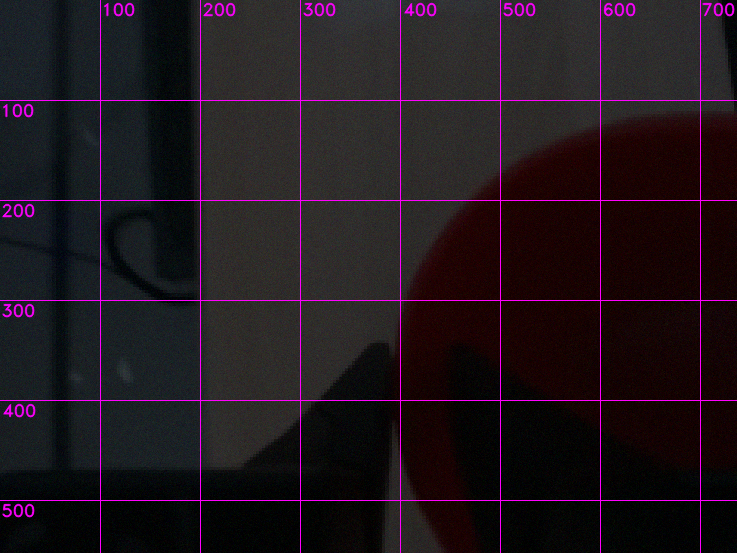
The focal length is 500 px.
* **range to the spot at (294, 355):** 17.9 cm
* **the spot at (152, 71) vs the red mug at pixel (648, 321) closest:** the red mug at pixel (648, 321)
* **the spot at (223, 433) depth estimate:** 18.3 cm
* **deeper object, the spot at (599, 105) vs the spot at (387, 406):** the spot at (599, 105)
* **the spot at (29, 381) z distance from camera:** 142.6 cm
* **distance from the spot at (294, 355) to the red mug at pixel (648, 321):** 11.3 cm
